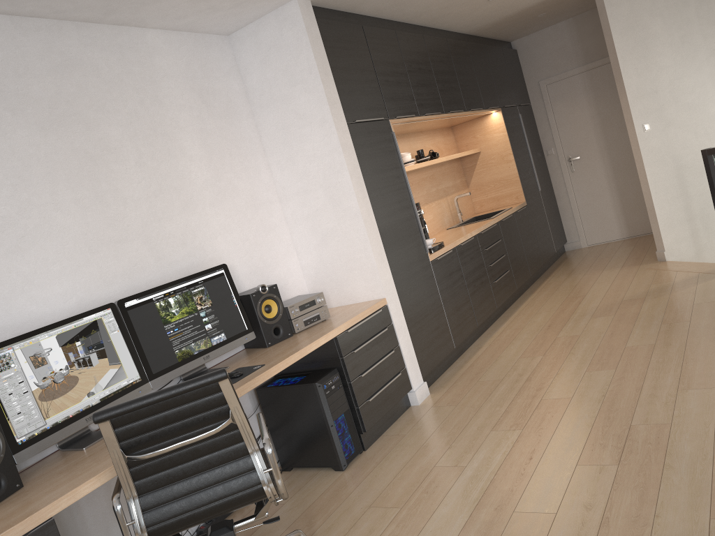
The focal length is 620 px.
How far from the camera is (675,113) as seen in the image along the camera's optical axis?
5821 millimetres

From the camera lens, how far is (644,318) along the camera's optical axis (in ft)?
14.6

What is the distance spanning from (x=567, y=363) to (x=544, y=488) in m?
1.51

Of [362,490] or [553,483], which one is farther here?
[362,490]

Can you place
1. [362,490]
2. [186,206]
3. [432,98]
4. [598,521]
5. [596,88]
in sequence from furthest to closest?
1. [596,88]
2. [432,98]
3. [186,206]
4. [362,490]
5. [598,521]

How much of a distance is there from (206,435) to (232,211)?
196cm

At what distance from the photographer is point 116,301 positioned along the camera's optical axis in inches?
118

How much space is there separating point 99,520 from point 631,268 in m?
5.13

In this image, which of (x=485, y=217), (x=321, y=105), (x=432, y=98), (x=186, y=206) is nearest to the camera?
(x=186, y=206)

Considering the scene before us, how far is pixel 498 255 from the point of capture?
229 inches

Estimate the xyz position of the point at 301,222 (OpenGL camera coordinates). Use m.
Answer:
(-0.38, 0.31, -4.22)

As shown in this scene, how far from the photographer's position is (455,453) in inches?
127

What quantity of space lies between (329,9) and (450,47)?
194 centimetres

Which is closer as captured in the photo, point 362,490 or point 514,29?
point 362,490

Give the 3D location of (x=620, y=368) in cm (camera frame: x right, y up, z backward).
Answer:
(157, -60, -369)

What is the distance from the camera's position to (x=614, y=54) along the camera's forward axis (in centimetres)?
569

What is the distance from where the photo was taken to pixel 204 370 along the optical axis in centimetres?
340

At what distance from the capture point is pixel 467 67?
6068 mm

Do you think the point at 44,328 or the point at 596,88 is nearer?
the point at 44,328

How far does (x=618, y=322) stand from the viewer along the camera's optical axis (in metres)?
4.54

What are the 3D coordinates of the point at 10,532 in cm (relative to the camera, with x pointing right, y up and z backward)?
(-108, -83, -194)

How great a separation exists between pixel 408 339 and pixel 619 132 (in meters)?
4.63

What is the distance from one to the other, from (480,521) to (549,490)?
1.09 ft
